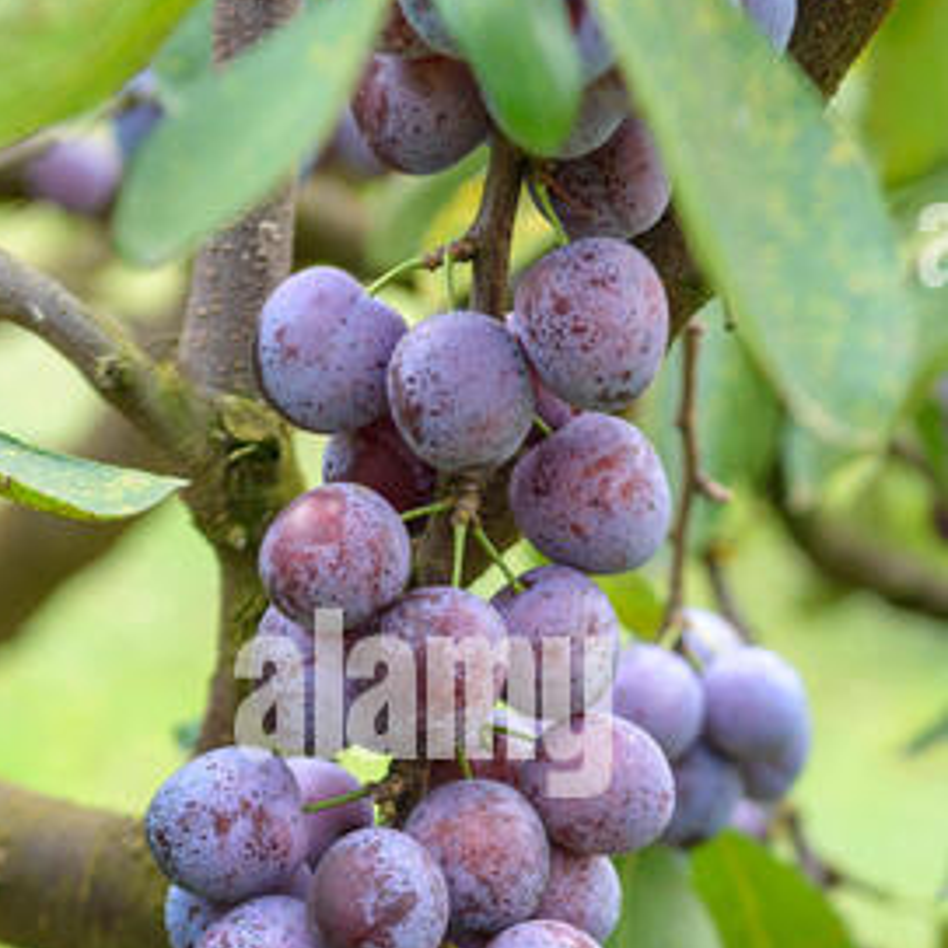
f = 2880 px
How distant is the small unripe plum seen at (x=592, y=323) from the green leaf seen at (x=246, y=127)?
1) 133mm
2) 276mm
=> 1
Need depth of pixel (x=288, y=568) from the camera.
1) 1077mm
2) 535mm
=> 2
Is the small unripe plum seen at (x=592, y=323) farther from the camera than the green leaf seen at (x=246, y=127), or is it the other way around?
1) the green leaf
2) the small unripe plum
=> 2
Compute the depth of pixel (x=655, y=40) in camera coordinates.
1) 94mm
2) 198mm
3) 416mm
4) 45mm
=> 3
